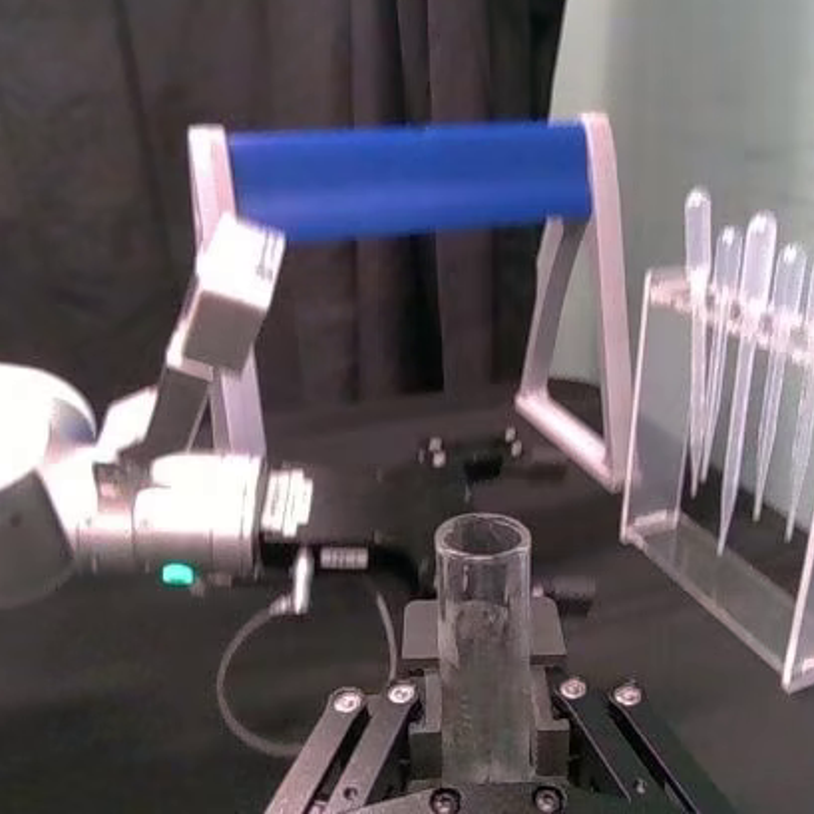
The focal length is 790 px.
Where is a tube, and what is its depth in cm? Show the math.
Location: (484, 625)
Opposite edges: (440, 647), (528, 647)
Size in pixels = 528 - 440 = 88 px
Actual size ≈ 1.6 cm
Distance = focal length × actual size / size in pixels = 790 × 1.6 / 88 = 14.4 cm
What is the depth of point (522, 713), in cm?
14.4
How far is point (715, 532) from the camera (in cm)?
55.6
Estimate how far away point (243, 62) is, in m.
1.132
